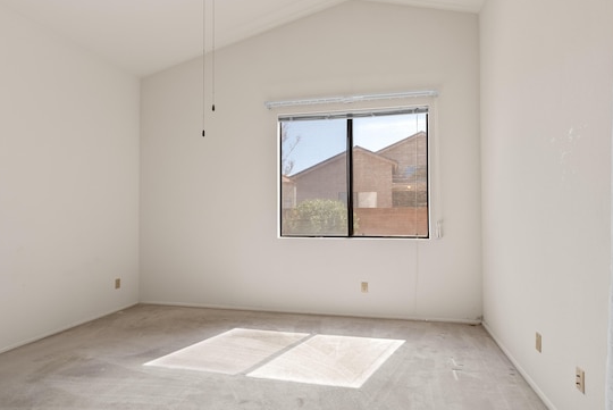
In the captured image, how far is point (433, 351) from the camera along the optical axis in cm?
293

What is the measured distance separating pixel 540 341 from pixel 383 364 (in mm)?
1030

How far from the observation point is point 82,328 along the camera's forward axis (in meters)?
3.61

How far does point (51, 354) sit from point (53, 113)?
6.83 ft

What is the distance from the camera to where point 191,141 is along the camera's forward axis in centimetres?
452

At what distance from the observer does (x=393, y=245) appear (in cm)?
390

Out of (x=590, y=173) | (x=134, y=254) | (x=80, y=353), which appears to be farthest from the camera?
(x=134, y=254)

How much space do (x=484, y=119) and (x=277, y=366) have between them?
9.34ft

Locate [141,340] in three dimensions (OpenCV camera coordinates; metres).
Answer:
(-1.41, 1.15, 3.28)

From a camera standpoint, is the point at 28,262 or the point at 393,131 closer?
the point at 28,262

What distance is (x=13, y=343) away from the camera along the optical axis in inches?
122

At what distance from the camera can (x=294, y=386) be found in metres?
2.35

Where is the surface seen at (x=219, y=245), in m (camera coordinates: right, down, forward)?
(-0.98, 0.47, 4.36)

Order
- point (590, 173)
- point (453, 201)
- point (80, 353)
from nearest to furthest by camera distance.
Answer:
1. point (590, 173)
2. point (80, 353)
3. point (453, 201)

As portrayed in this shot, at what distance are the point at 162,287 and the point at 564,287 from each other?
405cm

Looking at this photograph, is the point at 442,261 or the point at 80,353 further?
the point at 442,261

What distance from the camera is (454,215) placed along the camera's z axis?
377 centimetres

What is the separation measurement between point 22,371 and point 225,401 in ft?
4.96

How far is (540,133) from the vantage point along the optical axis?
2190mm

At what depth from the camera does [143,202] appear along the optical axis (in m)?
4.64

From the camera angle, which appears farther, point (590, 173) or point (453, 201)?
point (453, 201)

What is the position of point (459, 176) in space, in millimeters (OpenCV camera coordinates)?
(1515, -280, 3769)

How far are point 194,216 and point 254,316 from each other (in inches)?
53.4
